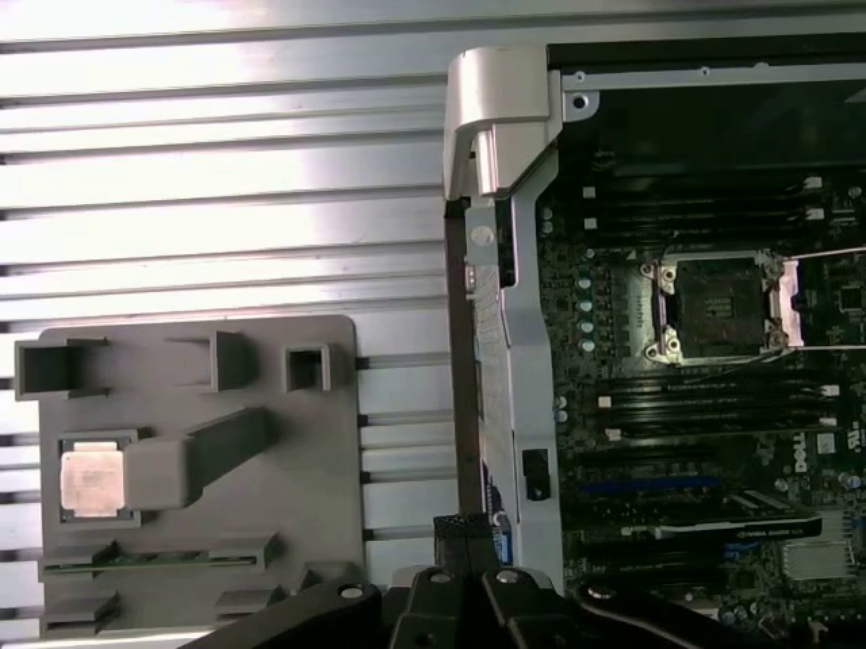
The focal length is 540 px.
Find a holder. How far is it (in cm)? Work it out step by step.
Position in the image: (326, 461)
Opposite edges: (41, 483), (360, 468)
Apparent size = √((360 - 41)² + (483 - 468)²) = 319 px
True size ≈ 22.0 cm
Distance from the camera = focal length · true size / apparent size = 540 · 22.0 / 319 = 37.2 cm
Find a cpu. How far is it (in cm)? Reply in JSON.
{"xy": [94, 482], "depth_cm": 35.1}
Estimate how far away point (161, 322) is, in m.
0.37
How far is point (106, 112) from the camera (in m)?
0.38
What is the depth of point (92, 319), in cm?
37.7
